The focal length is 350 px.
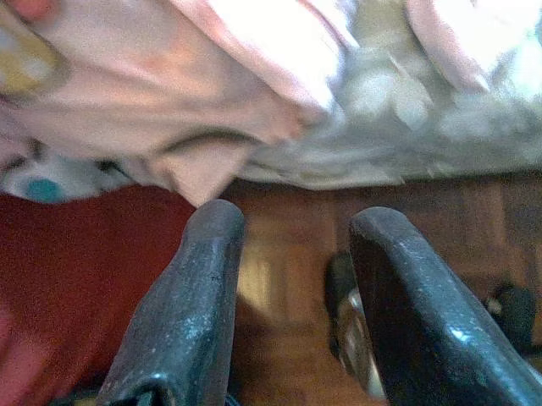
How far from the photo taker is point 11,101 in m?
0.217

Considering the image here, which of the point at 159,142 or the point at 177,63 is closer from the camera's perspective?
the point at 177,63

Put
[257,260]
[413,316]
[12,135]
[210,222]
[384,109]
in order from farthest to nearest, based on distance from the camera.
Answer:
[257,260]
[384,109]
[12,135]
[210,222]
[413,316]

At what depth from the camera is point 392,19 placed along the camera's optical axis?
25.0 centimetres

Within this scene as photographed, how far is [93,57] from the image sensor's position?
19.7 cm

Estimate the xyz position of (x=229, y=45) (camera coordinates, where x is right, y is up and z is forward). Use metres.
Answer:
(-0.023, 0.089, 0.189)

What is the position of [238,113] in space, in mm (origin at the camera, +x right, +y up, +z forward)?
(-23, 64, 241)

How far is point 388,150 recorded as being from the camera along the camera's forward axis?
37.9 centimetres

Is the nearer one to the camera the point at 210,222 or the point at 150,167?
the point at 210,222

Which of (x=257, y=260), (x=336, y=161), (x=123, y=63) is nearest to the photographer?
(x=123, y=63)

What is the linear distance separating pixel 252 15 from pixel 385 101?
0.147 m

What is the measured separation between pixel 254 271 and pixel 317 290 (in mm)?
128

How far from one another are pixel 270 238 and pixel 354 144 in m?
0.357

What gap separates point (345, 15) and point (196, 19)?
96mm

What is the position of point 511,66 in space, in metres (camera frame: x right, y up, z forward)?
(0.199, 0.114, 0.276)

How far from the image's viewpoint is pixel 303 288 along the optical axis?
0.664 metres

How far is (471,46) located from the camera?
232 millimetres

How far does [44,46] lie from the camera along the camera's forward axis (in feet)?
0.626

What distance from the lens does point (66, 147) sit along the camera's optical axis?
24.5 cm

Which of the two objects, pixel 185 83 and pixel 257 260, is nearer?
pixel 185 83

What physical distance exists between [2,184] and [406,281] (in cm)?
29.7

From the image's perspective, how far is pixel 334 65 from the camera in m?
0.219

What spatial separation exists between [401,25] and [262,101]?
0.124m
